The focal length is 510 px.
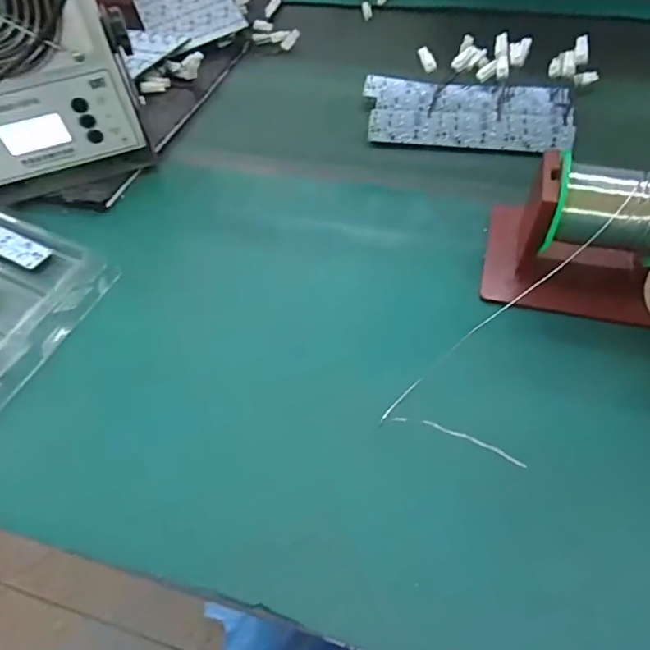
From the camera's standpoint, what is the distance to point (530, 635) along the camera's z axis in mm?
382

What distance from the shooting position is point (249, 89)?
2.058ft

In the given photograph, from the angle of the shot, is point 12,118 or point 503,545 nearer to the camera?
point 503,545

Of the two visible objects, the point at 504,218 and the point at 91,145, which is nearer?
the point at 504,218

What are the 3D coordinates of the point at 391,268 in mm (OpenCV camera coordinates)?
(56, -47, 426)

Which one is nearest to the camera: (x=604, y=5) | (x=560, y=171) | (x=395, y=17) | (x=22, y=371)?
(x=560, y=171)

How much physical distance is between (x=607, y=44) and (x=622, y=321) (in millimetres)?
341

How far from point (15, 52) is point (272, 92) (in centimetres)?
30.5

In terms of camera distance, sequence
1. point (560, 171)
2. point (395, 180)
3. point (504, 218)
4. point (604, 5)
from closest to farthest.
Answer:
point (560, 171)
point (504, 218)
point (395, 180)
point (604, 5)

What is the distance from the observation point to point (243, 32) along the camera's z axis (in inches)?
26.49

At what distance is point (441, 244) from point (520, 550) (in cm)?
24.7

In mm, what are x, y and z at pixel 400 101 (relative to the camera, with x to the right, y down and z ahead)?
(80, -237, 544)

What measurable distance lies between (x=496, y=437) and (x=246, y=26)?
59.6cm

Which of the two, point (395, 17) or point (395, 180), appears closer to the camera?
point (395, 180)

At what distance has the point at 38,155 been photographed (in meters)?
0.477

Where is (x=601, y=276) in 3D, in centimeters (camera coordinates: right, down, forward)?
(19.3, -3.3, 35.8)

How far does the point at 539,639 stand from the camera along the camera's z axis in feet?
1.239

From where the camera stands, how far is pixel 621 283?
0.351 m

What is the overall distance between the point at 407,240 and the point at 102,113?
300 mm

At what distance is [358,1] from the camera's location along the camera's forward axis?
728 millimetres

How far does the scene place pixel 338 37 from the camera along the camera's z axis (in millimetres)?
691

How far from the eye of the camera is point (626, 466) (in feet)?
1.148

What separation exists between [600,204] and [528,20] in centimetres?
40.3
